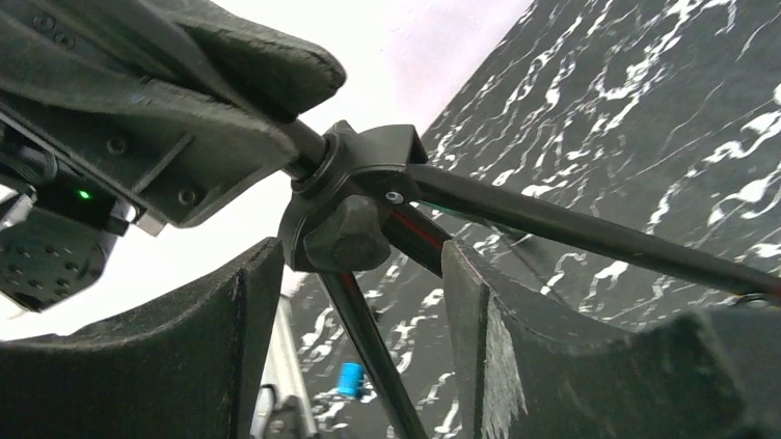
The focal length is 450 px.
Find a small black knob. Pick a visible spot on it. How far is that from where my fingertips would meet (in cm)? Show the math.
Where the fingertips would meet: pixel (360, 248), depth ≈ 14.9 cm
Small black knob: pixel (345, 244), depth ≈ 14.3 cm
Forward = object depth - fingertip depth = 14.3 - 14.9 = -0.6 cm
Right of the fingertips ≈ -0.4 cm
Down from the fingertips ≈ -0.2 cm
Straight-line distance = √(forward² + right² + down²) = √((-0.6)² + (-0.4)² + (-0.2)²) = 0.7 cm
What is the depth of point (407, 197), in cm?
15.1
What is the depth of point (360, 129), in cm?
68.9
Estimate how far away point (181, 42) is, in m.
0.13
